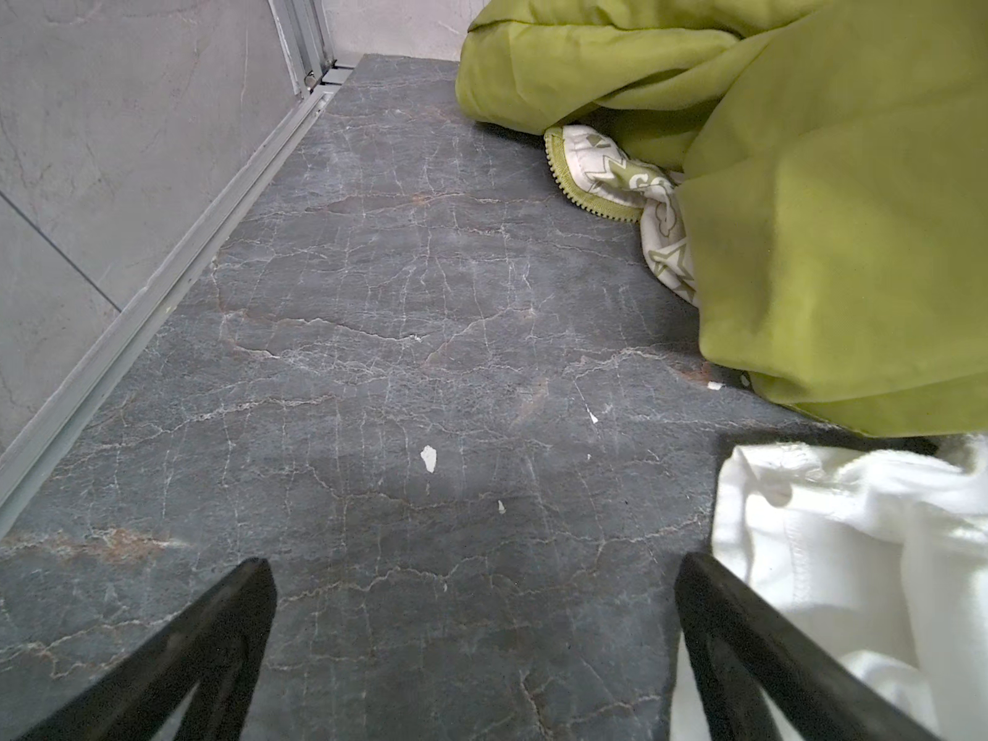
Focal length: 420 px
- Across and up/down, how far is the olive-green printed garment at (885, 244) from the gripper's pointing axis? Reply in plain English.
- The gripper should go 10.9 cm to the right and 6.3 cm up.
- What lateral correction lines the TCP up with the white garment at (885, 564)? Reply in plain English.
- 12.4 cm to the right or so.
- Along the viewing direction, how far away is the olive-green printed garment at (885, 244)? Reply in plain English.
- Somewhere near 10.9 cm.
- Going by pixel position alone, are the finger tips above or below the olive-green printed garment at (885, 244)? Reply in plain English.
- In the image, the finger tips are below the olive-green printed garment at (885, 244).
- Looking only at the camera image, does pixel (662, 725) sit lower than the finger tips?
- Yes.
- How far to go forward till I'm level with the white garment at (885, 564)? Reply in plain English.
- 2.2 cm forward.
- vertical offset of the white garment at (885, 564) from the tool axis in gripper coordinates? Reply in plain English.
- The up/down offset of the white garment at (885, 564) from the tool axis, in gripper coordinates, is 2.1 cm down.
